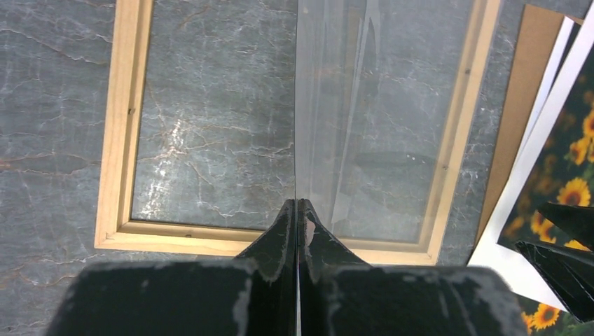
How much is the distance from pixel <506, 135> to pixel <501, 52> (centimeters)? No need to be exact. About 9 cm, straight-line.
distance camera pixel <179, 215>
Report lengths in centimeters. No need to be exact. I'd estimate 27 cm.
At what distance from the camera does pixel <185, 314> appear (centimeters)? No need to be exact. About 3 cm.
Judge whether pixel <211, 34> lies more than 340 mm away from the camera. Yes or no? no
